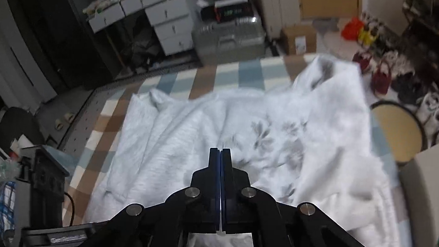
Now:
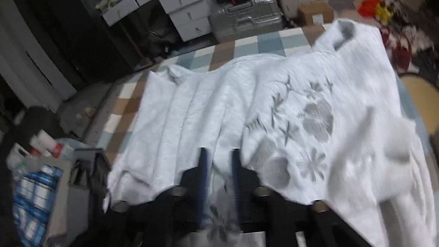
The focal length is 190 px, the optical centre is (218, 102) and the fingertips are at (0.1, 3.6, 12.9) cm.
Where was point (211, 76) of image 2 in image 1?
[192, 107]
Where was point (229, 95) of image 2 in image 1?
[208, 129]
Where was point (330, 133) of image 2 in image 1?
[299, 170]
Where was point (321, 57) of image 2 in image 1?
[297, 97]
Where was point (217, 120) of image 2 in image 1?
[196, 152]
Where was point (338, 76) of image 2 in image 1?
[312, 115]
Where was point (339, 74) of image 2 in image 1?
[314, 113]
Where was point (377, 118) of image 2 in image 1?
[346, 158]
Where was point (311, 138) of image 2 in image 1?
[282, 174]
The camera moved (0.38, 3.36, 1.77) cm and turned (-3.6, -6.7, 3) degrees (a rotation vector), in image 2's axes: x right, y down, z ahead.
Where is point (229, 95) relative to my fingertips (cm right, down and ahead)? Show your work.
In image 1: (208, 129)
Lens distortion: small
Corrected for the turn = (208, 129) rotated by (3.6, 6.7, -3) degrees = (231, 117)
Parallax in y = 117 - 95 = 22 px
Pixels from centre = 117 - 102 = 15 px
Depth = (focal length * move down - pixels from centre * move ahead) / parallax = (190 * 3.36 - 15 * 1.77) / 22 = (638.4 - 26.55) / 22 = 611.85 / 22 = 27.8 cm
Right of the camera = (x - centre x) * depth / focal length = (229 - 218) * 27.8 / 190 = 1.6 cm
Down from the camera = (y - centre y) * depth / focal length = (95 - 102) * 27.8 / 190 = -1.0 cm
From the fingertips = (right, down, depth) - fingertips = (1.6, -1.0, 27.8) - (0.1, 3.6, 12.9) = (1.5, -4.6, 14.9) cm
Between the fingers? no
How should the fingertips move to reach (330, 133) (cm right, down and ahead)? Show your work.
In image 1: (299, 170)
Lens distortion: too large to triangulate
Depth by eye: about 19.9 cm
Right of the camera: about 13.6 cm
Down from the camera: about 3.7 cm
From the fingertips = (right, down, depth) - fingertips = (13.6, 3.7, 19.9) - (0.1, 3.6, 12.9) = (13.5, 0.1, 7.0) cm
Between the fingers? no
